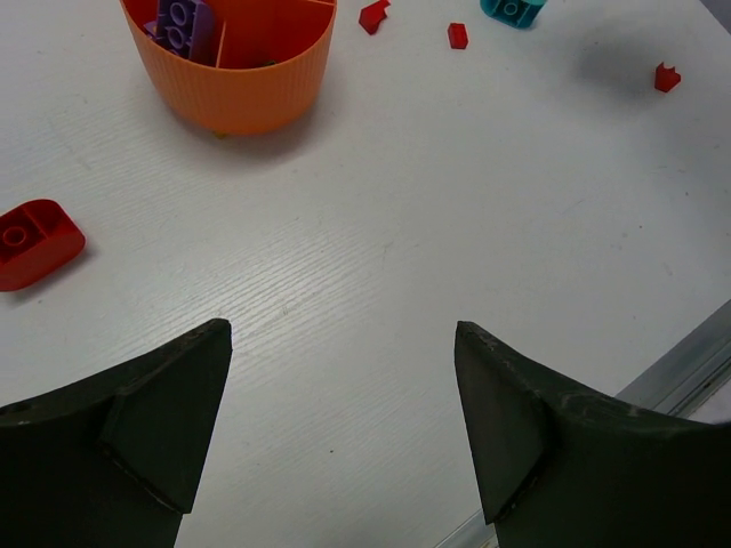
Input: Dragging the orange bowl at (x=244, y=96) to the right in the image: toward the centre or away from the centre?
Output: toward the centre
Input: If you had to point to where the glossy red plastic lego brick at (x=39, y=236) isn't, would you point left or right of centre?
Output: right
